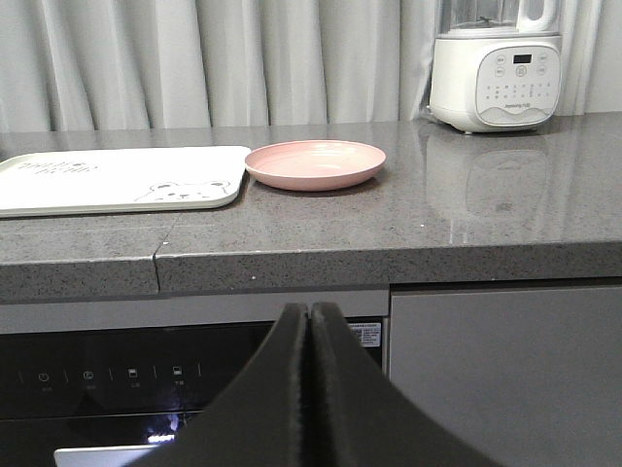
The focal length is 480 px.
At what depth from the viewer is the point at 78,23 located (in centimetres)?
98.6

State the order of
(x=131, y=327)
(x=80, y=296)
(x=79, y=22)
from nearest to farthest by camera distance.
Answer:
(x=80, y=296), (x=131, y=327), (x=79, y=22)

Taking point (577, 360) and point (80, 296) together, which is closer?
point (80, 296)

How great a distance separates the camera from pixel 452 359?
518 mm

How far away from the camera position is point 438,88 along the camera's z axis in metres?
0.93

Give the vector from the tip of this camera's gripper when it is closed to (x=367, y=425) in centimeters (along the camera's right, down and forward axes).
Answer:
(0.8, -0.1, -5.2)

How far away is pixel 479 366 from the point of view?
52.1cm

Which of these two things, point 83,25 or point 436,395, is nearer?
point 436,395

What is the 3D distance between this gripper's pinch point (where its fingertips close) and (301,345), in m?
0.03

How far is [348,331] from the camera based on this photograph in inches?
3.97

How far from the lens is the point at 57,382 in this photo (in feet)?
1.71

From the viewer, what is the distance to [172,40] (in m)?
0.98

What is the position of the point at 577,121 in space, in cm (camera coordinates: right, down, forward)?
(53.7, -19.6, 97.5)

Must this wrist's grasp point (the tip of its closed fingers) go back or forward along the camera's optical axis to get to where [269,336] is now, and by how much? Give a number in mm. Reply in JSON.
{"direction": "back", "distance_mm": 23}

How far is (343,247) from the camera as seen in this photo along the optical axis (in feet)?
1.50

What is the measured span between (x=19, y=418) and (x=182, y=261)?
28.5cm

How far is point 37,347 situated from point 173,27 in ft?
2.29

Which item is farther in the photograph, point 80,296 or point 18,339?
point 18,339

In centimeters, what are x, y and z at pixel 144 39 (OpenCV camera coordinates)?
(-34.0, -36.8, 99.7)

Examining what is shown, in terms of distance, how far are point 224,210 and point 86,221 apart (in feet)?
0.50

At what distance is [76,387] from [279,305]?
0.24 metres

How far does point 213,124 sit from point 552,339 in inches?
31.26

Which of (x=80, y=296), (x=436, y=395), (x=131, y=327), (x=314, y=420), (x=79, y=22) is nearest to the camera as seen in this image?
(x=314, y=420)

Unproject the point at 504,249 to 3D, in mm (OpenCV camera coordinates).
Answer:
(184, 29, 457)

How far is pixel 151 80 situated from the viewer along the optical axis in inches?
40.44

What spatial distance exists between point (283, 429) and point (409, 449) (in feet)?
0.06

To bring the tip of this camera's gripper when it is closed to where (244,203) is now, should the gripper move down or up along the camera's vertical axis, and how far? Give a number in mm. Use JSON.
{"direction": "up", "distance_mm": 48}
